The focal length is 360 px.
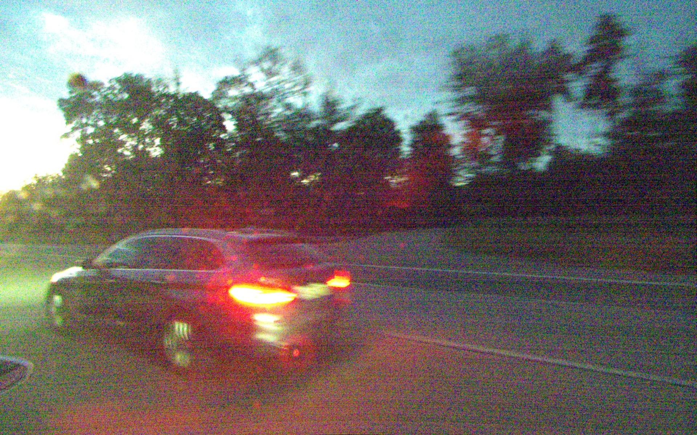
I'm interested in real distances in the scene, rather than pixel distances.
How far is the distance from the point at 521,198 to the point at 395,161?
2431 centimetres

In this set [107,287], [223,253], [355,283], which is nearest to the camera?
[355,283]

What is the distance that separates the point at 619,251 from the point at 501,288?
995 centimetres

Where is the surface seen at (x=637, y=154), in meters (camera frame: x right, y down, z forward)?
(32.02, -7.37, 39.52)

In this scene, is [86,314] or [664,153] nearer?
[86,314]

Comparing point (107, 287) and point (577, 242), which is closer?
point (107, 287)

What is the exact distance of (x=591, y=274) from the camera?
11.7 m

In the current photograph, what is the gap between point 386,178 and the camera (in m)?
67.9

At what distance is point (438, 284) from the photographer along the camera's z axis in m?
9.90

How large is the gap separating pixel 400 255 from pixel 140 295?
53.2 ft

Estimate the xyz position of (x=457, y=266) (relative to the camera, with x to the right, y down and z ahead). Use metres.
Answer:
(4.37, 1.65, 14.38)

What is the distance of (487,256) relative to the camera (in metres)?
17.6

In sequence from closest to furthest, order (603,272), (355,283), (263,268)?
1. (355,283)
2. (263,268)
3. (603,272)

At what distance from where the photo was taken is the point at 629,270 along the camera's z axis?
1274 cm

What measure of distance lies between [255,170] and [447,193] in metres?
30.5

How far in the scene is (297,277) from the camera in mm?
3232

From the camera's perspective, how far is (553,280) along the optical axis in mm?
10530

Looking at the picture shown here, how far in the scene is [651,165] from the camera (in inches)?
1772

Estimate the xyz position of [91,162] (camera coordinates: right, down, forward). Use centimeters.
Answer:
(-5365, -1229, 7423)

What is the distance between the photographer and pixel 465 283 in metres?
10.1

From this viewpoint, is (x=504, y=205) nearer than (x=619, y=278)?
No

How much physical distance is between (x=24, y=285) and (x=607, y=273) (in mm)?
17791

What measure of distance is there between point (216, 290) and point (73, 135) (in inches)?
3768
